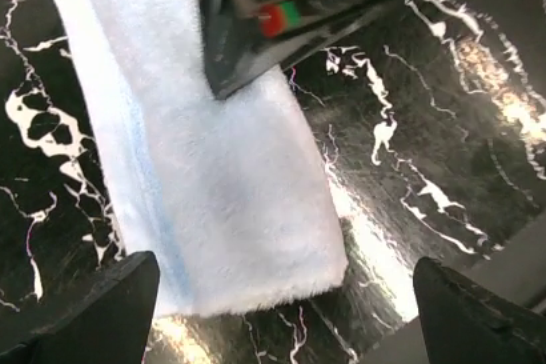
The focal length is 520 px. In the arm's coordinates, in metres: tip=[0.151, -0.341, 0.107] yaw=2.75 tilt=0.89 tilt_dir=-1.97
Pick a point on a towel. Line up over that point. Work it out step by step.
Towel: pixel (225, 188)
Where the gripper would land: (284, 258)
Error right in the image ~ -0.023 m
Error up in the image ~ 0.027 m
Image right, in the arm's axes = (cos(yaw), sin(yaw)) = (cos(2.75), sin(2.75)) = (-0.924, 0.382)
Image up, in the arm's axes = (-sin(yaw), cos(yaw)) = (-0.382, -0.924)
Move = error right * image right + error up * image up = -0.023 * (-0.924, 0.382) + 0.027 * (-0.382, -0.924) = (0.011, -0.034) m
Goal = tip + move = (0.151, -0.341) + (0.011, -0.034) = (0.162, -0.375) m
Length of the move = sqrt(0.011**2 + (-0.034)**2) = 0.036 m
Lined up to begin with (within 0.02 m)? 0.036 >= 0.02, so no
